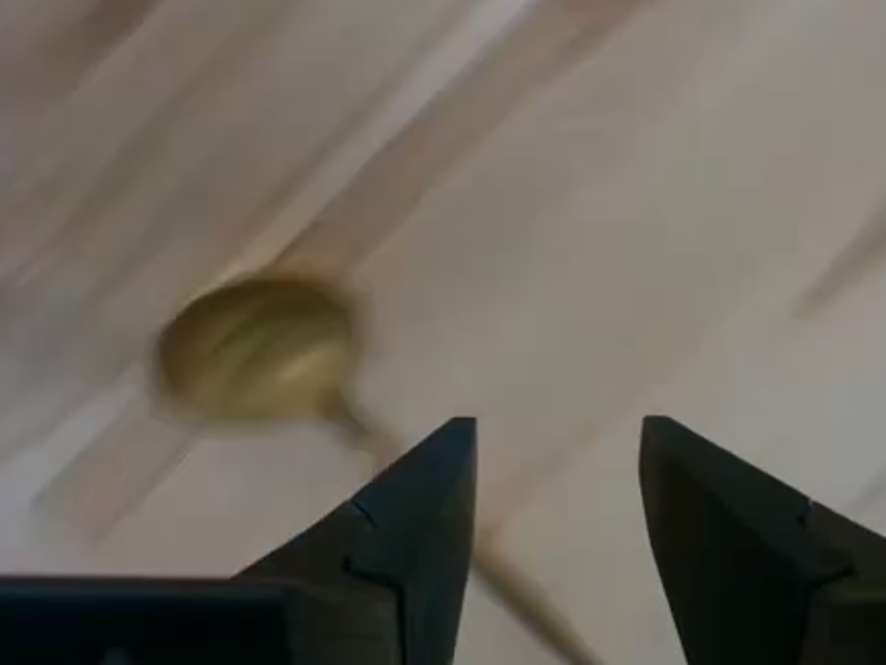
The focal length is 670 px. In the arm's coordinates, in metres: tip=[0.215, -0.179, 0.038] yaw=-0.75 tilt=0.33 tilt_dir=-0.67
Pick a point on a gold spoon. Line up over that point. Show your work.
Gold spoon: pixel (260, 348)
Going straight down, the gripper lands at: (484, 353)
Offset right in the picture ≈ -0.048 m
Offset up in the picture ≈ 0.007 m
Picture right, in the arm's axes = (cos(yaw), sin(yaw)) = (cos(-0.75), sin(-0.75)) = (0.732, -0.682)
Picture up, in the arm's axes = (-sin(yaw), cos(yaw)) = (0.682, 0.732)
Move = offset right · picture right + offset up · picture up = -0.048 · (0.732, -0.682) + 0.007 · (0.682, 0.732) = (-0.030, 0.038) m
New position = tip + move = (0.215, -0.179) + (-0.030, 0.038) = (0.185, -0.141) m
Distance to move = √((-0.030)² + 0.038²) = 0.048 m
Lined up to begin with (within 0.02 m)? 0.048 ≥ 0.02, so no
